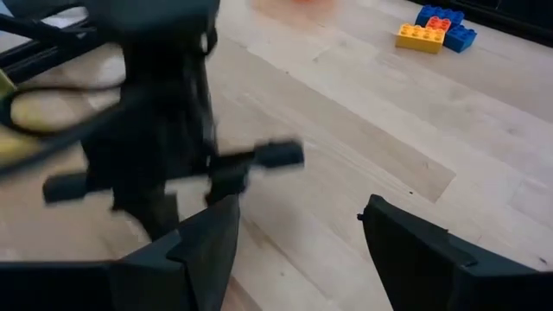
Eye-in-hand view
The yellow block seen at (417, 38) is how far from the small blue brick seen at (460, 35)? Going straight from the small blue brick seen at (460, 35) to the yellow block seen at (417, 38) covers 6.0 cm.
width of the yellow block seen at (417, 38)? The breadth of the yellow block seen at (417, 38) is about 3.5 cm.
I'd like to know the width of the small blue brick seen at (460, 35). The true width of the small blue brick seen at (460, 35) is 3.7 cm.
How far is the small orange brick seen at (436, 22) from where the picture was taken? Judging by eye, the small orange brick seen at (436, 22) is 42.8 cm from the camera.
